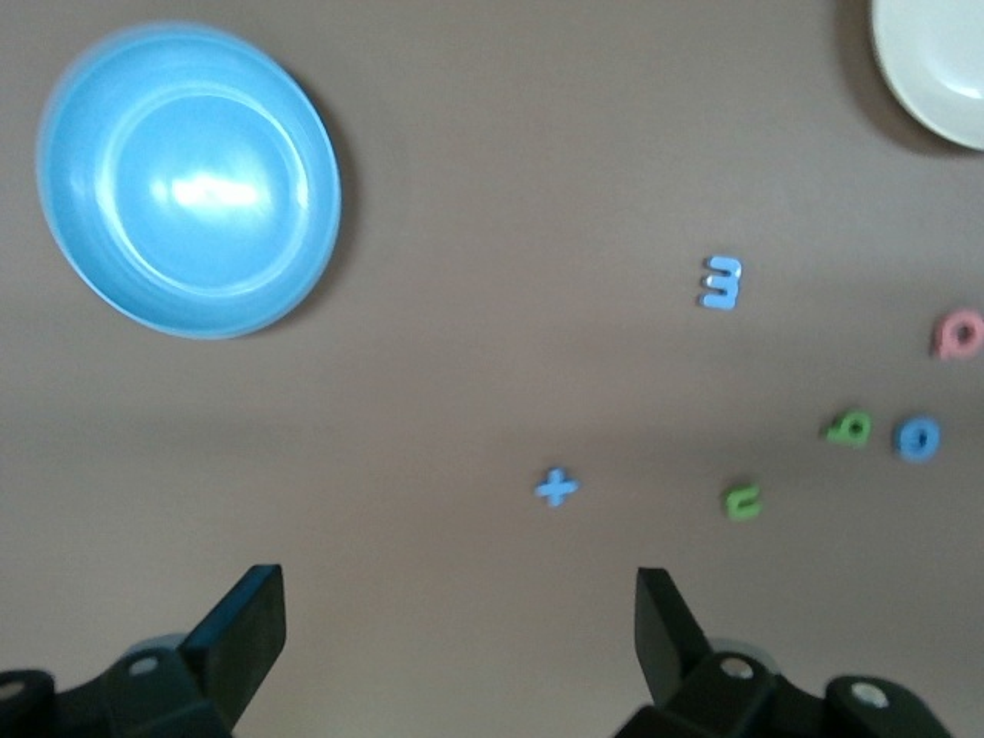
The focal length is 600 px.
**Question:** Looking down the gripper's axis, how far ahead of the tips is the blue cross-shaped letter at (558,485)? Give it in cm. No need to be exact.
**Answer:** ~29 centimetres

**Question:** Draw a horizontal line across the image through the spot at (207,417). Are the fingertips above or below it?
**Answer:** Below

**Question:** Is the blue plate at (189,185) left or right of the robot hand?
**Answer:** Left

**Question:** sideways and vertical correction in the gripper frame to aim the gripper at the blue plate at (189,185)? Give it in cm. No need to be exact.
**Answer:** 20 centimetres to the left and 17 centimetres up

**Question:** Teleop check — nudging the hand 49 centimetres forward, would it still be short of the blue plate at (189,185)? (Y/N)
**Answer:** N

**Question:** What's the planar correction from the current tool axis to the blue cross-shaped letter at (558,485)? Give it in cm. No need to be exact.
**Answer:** 6 centimetres to the right and 5 centimetres down

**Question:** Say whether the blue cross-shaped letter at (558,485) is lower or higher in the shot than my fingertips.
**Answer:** Higher

